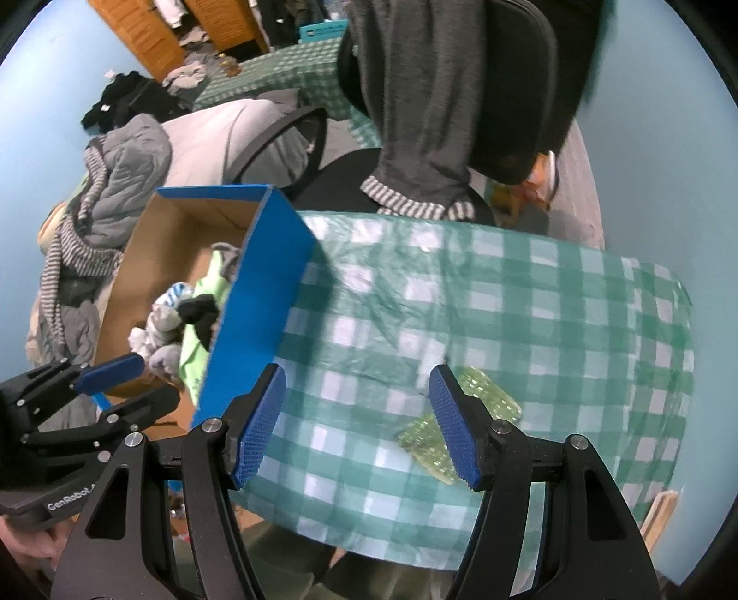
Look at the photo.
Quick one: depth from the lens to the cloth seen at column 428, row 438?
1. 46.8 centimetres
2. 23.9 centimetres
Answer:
2. 23.9 centimetres
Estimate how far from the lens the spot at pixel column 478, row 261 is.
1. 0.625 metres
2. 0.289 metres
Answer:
2. 0.289 metres
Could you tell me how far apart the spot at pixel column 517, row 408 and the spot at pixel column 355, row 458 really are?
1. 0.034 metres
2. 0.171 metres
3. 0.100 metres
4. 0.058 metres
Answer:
2. 0.171 metres
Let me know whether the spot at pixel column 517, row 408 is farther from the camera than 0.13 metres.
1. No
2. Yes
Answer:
2. Yes
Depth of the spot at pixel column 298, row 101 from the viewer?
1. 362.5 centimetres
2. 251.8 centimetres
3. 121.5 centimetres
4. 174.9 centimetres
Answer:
3. 121.5 centimetres
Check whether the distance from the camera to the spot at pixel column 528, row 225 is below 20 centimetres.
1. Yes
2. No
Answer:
2. No
